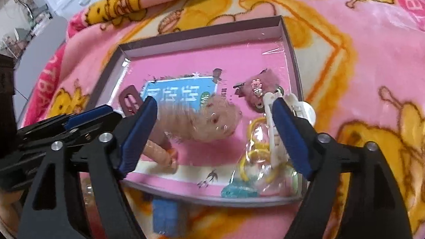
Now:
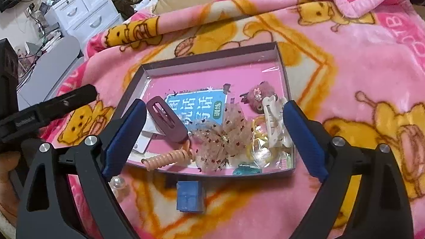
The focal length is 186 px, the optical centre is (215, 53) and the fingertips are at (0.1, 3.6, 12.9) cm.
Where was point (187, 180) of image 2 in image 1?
[165, 200]
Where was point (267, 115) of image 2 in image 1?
[270, 119]
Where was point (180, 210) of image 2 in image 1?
[157, 232]
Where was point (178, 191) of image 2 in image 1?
[154, 212]
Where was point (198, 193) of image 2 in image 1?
[177, 217]
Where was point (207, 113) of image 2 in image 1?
[192, 108]
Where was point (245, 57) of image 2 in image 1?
[241, 34]
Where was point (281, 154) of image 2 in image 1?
[286, 173]
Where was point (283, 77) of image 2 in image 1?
[292, 64]
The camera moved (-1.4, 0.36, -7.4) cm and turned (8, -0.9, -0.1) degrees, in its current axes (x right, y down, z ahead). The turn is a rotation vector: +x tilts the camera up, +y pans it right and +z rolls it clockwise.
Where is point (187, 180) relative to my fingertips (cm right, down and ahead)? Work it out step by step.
Same point in image 1: (165, 200)
Lens distortion: too large to triangulate
Depth by eye ≈ 19.0 cm
Right of the camera ≈ -3.4 cm
Down from the camera ≈ 15.9 cm
From the fingertips = (right, down, depth) - fingertips = (-3.4, 15.9, 19.0) - (0.1, 3.6, 12.9) = (-3.5, 12.3, 6.1) cm
Between the fingers? no
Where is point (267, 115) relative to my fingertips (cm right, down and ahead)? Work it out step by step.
Same point in image 1: (270, 119)
Lens distortion: small
Corrected for the turn = (270, 119) rotated by (-8, 0.9, 0.1) degrees = (277, 151)
Parallax in y = 151 - 115 = 36 px
Pixels from centre = 151 - 53 = 98 px
Depth = (focal length × move down - pixels from centre × move ahead) / parallax = (186 × 0.36 - 98 × (-7.4)) / 36 = (66.96 - (-725.2)) / 36 = 792.16 / 36 = 22.0 cm
Right of the camera ≈ 6.6 cm
Down from the camera ≈ 7.9 cm
From the fingertips = (right, down, depth) - fingertips = (6.6, 7.9, 22.0) - (0.1, 3.6, 12.9) = (6.5, 4.3, 9.1) cm
Between the fingers? no
